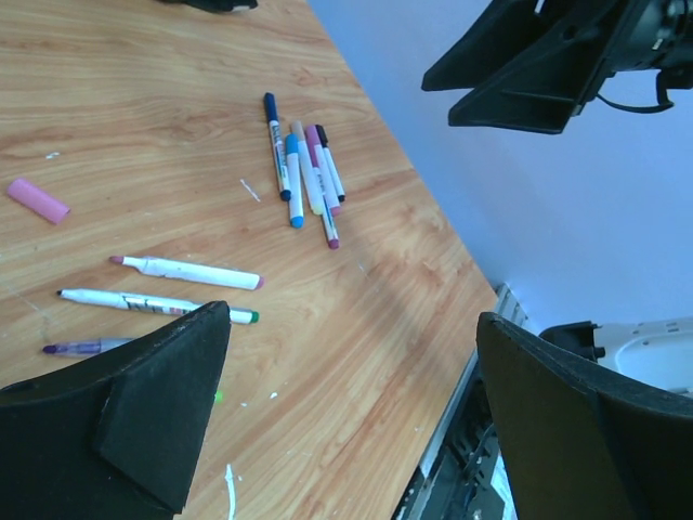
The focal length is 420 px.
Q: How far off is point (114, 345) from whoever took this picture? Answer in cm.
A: About 23.6 cm
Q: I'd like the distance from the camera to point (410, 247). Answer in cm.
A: About 56.8 cm
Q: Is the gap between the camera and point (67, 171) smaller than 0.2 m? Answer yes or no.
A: No
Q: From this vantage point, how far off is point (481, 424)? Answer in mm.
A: About 473 mm
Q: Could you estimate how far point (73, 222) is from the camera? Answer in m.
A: About 0.261 m
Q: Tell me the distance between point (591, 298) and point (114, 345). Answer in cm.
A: About 71.5 cm
